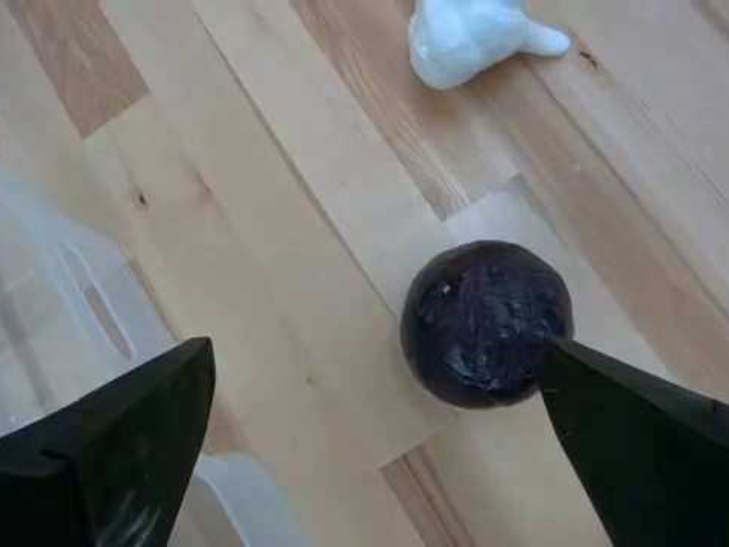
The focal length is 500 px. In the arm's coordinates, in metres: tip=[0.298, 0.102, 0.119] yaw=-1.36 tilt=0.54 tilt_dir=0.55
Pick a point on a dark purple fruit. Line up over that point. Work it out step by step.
Dark purple fruit: pixel (488, 301)
Where the gripper would land: (401, 357)
Offset right in the image ≈ 0.032 m
Offset up in the image ≈ 0.020 m
Image right, in the arm's axes = (cos(yaw), sin(yaw)) = (cos(-1.36), sin(-1.36)) = (0.209, -0.978)
Image up, in the arm's axes = (-sin(yaw), cos(yaw)) = (0.978, 0.209)
Move = offset right * image right + offset up * image up = 0.032 * (0.209, -0.978) + 0.020 * (0.978, 0.209) = (0.026, -0.027) m
New position = tip + move = (0.298, 0.102) + (0.026, -0.027) = (0.324, 0.075) m
Distance to move = sqrt(0.026^2 + (-0.027)^2) = 0.037 m
Already lined up (within 0.02 m)? 0.037 >= 0.02, so no
